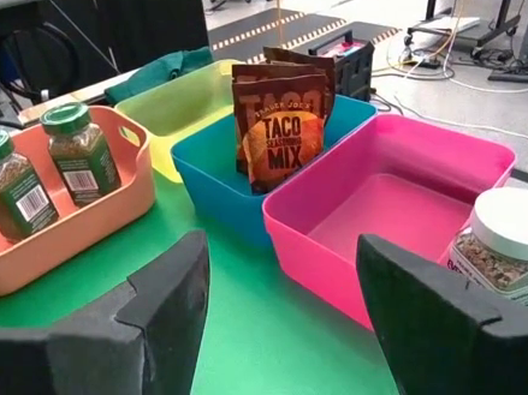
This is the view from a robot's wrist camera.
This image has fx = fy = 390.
**In this photo, which way must the pink tray located at (392, 186) travel vertically to reach the white-lidded jar: up or down?**
down

**Seen in this image, does the pink tray located at (392, 186) lie left or right of the gripper?**
right

**Is the white-lidded jar to the right or left of the gripper in the image?**
right

**To get to the white-lidded jar, which way along the depth axis does the pink tray located at (392, 186) move, closer to the camera or farther from it?**
closer

